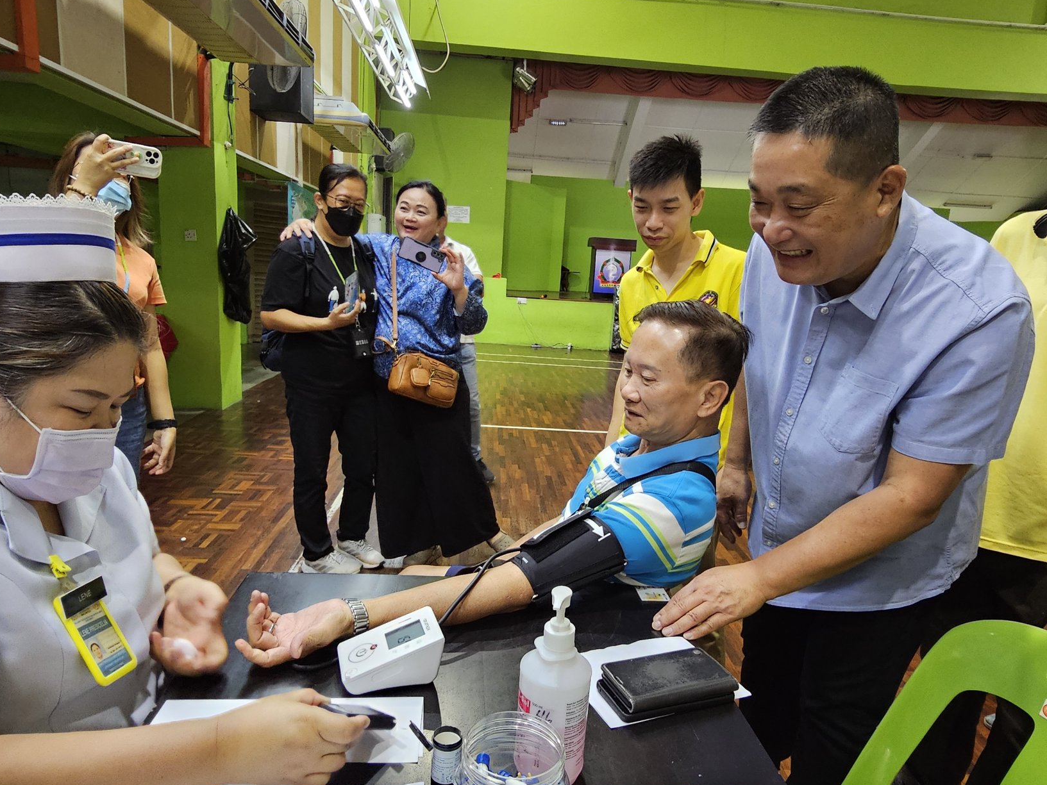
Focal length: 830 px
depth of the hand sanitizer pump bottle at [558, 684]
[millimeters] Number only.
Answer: 674
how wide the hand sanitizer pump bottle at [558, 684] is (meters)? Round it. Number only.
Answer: 0.06
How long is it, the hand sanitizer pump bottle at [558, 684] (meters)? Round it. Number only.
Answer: 0.16
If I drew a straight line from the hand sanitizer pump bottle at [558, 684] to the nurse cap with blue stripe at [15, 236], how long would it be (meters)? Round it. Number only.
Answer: 0.63
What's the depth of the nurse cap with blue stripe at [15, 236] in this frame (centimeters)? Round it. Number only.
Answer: 75
